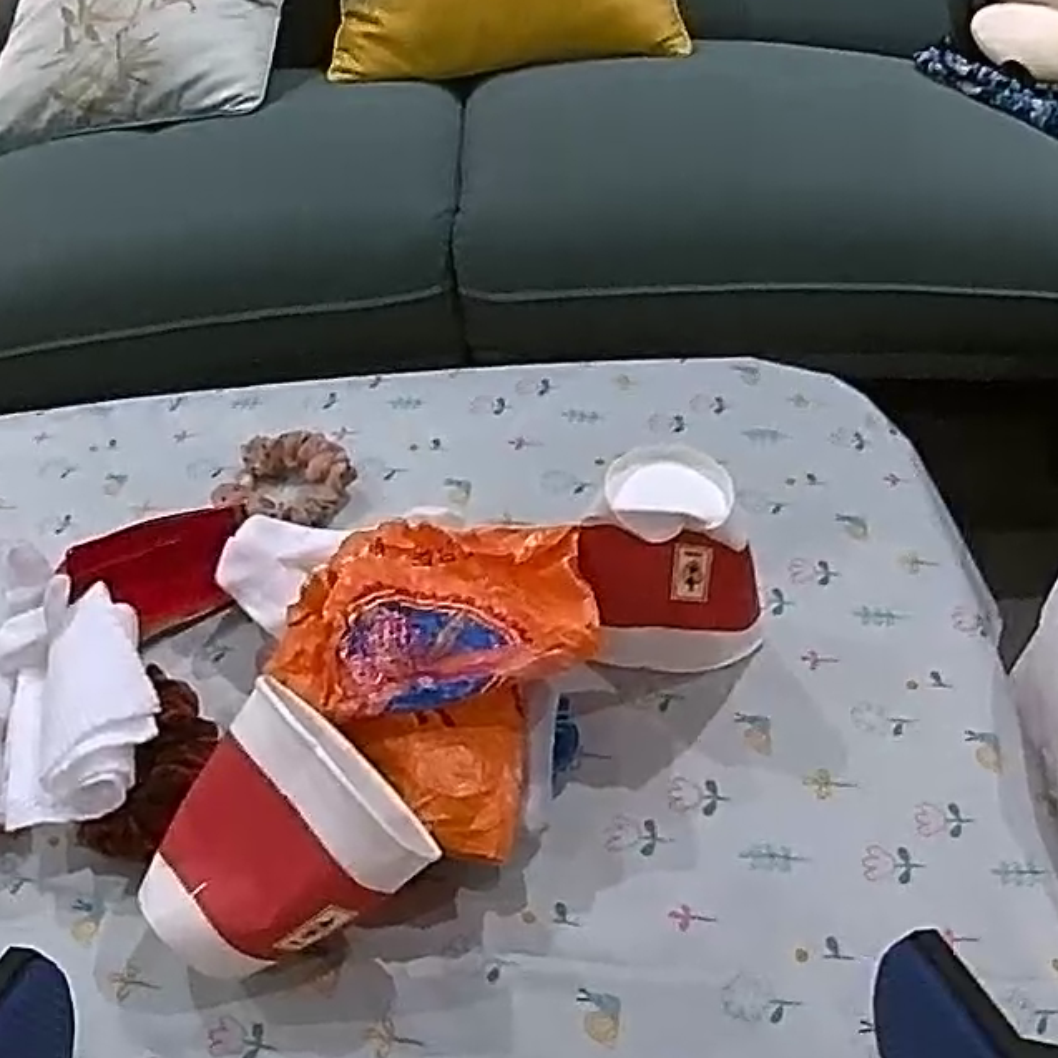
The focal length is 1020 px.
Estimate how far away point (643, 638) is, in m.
0.413
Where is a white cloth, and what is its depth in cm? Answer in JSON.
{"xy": [42, 731], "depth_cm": 37.8}
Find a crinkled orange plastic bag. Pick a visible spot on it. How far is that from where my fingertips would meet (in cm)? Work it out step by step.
Where the fingertips would meet: pixel (464, 916), depth ≈ 13.1 cm
Crinkled orange plastic bag: pixel (421, 618), depth ≈ 37.3 cm
Ahead = object depth − fingertip depth = 37.3 − 13.1 = 24.2 cm
Right of the fingertips ≈ -1.6 cm
Down from the fingertips ≈ -4.6 cm
Straight-line distance = √(ahead² + right² + down²) = √(24.2² + (-1.6)² + (-4.6)²) = 24.7 cm
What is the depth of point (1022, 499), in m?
1.104
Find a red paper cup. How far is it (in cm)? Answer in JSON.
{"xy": [291, 836], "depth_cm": 31.6}
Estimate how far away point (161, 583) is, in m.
0.453
